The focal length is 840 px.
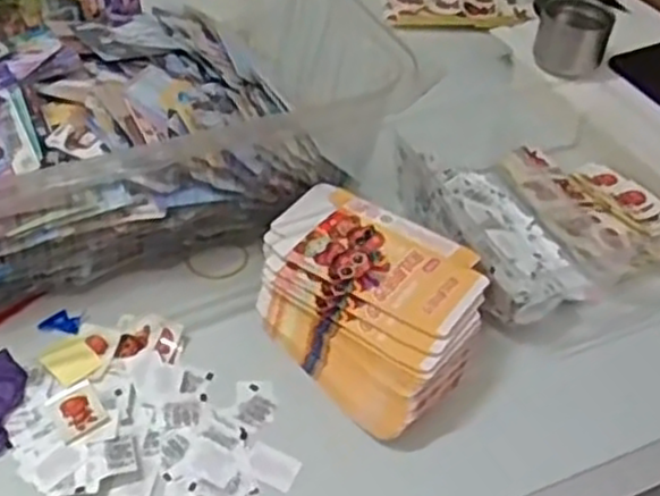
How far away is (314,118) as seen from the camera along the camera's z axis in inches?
24.47

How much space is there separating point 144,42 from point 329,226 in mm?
252

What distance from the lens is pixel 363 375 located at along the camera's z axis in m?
0.521

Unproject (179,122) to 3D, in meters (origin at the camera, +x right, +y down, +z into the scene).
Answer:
(-0.108, -0.090, 0.596)

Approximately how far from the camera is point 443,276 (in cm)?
54.7

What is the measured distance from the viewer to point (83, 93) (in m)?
0.622

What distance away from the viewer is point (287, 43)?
727 mm

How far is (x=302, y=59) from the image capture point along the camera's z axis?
0.710m

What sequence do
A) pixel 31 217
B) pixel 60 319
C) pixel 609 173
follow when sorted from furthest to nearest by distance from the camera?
pixel 609 173 → pixel 60 319 → pixel 31 217

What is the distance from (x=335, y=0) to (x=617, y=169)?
285 millimetres

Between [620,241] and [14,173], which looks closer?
[14,173]

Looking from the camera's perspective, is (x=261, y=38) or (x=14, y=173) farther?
(x=261, y=38)

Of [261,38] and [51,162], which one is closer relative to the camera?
[51,162]

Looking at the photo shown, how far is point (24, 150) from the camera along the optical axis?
55.7 cm

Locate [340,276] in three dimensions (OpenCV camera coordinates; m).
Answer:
(0.006, 0.018, 0.543)

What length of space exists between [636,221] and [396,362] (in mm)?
291

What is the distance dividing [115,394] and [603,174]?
45.9 centimetres

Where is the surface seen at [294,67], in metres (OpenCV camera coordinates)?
(-0.032, -0.156, 0.727)

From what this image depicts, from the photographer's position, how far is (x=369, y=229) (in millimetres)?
578

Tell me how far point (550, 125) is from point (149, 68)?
37.2 centimetres

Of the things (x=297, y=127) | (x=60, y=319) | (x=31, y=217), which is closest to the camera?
(x=31, y=217)

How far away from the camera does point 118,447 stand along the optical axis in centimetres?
48.9

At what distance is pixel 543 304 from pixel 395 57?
0.661 ft
